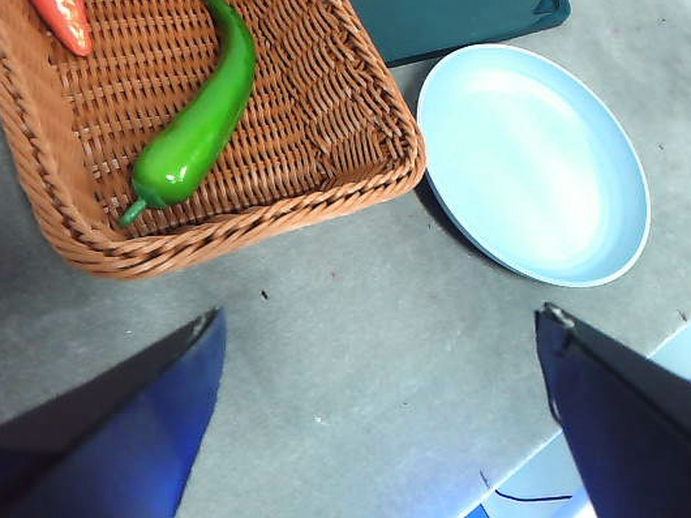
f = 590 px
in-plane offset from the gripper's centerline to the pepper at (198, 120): 96 millimetres to the left; 5 millimetres up
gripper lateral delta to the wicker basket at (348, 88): 21 millimetres to the left
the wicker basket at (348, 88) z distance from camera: 357 millimetres
